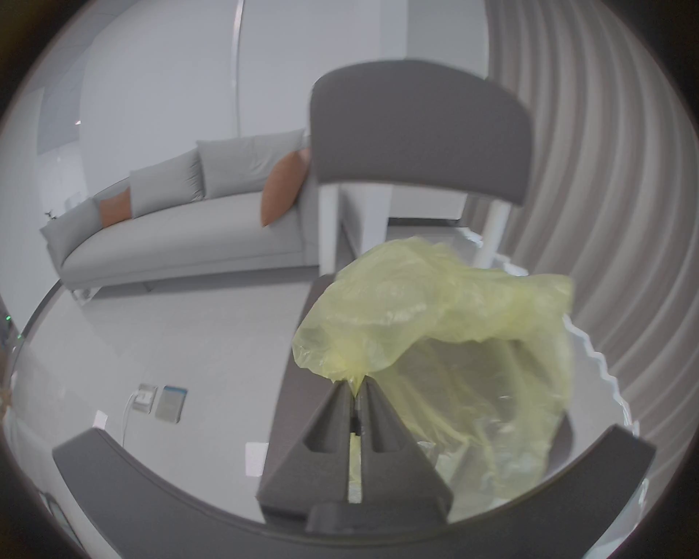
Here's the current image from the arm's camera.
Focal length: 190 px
Seen from the camera, the spot at column 316, row 144 lies at a depth of 25.2 centimetres.
Of the spot at column 436, row 169 and the spot at column 253, row 238, the lower depth value goes to the spot at column 436, row 169.
For the spot at column 274, row 211 versus the spot at column 195, row 290, closer to the camera is the spot at column 274, row 211.
